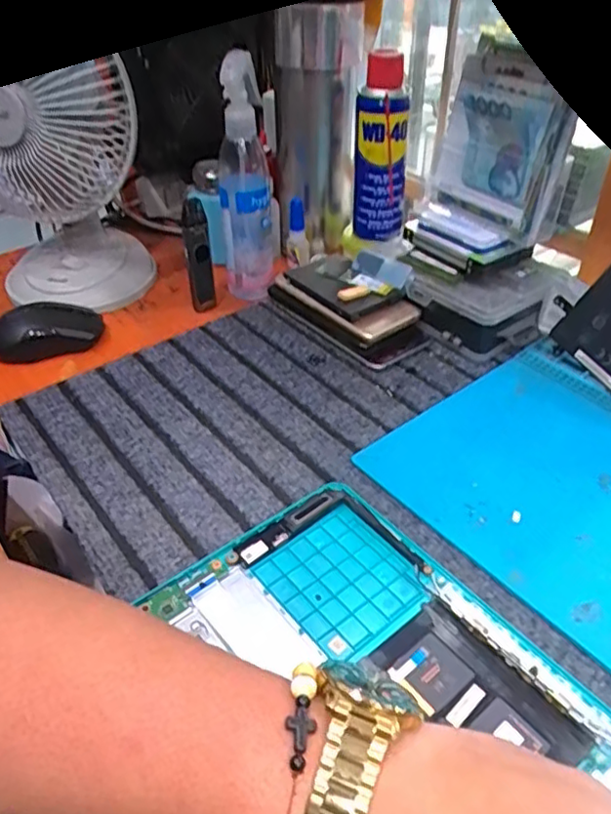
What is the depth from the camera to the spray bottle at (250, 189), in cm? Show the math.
Edges: (235, 49), (251, 300)
True size parallel to the image plane ≈ 24.3 cm
Apparent size = √((251 − 235)² + (300 − 49)²) = 252 px
Focal length ≈ 630 px
Distance from the camera = focal length × true size ÷ apparent size = 630 × 24.3 ÷ 252 = 60.8 cm
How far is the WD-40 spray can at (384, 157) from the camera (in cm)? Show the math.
Edges: (384, 49), (378, 243)
True size parallel to the image plane ≈ 18.8 cm
Apparent size = √((384 − 378)² + (243 − 49)²) = 194 px
Distance from the camera = focal length × true size ÷ apparent size = 630 × 18.8 ÷ 194 = 61.1 cm
